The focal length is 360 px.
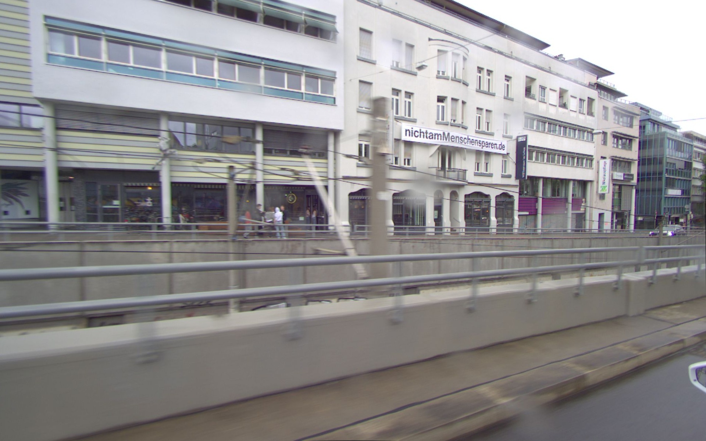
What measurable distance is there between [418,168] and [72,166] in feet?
70.9

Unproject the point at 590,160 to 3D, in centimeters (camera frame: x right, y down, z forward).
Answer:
(2868, -741, 4417)

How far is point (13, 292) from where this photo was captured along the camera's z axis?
825 centimetres

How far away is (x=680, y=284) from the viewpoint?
6683 millimetres

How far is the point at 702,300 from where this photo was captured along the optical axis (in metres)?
6.62

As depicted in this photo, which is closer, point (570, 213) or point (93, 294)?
point (93, 294)

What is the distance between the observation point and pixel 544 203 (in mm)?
40227

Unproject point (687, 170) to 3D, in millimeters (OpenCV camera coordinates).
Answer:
(61875, -9404, 67572)

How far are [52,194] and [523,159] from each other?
115ft

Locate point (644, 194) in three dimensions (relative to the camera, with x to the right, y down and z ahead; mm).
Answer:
(48720, -4686, 61006)

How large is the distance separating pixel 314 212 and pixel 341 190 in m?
3.06

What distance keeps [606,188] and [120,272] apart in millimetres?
55008

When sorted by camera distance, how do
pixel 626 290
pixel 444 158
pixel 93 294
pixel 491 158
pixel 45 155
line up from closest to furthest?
1. pixel 626 290
2. pixel 93 294
3. pixel 45 155
4. pixel 444 158
5. pixel 491 158

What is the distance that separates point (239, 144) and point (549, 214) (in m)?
35.3

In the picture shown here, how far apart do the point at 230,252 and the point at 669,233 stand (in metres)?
32.9

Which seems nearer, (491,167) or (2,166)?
(2,166)

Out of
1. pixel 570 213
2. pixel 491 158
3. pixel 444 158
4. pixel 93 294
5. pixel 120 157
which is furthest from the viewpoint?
pixel 570 213

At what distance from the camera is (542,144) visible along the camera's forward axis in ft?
125

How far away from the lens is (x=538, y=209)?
127 feet

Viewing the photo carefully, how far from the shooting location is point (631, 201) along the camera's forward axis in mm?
54300

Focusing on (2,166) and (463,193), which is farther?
(463,193)

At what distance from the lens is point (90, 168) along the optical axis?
18797 millimetres

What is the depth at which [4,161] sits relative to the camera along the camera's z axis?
55.8ft
